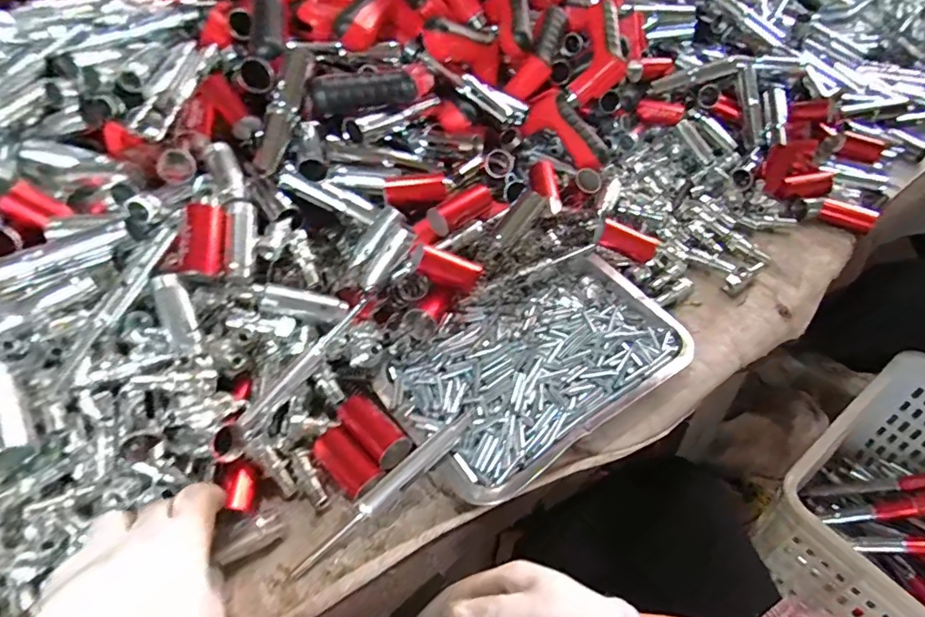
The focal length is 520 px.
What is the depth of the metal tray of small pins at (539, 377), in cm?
47.3
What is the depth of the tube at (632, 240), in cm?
55.3
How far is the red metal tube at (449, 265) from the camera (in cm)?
48.0
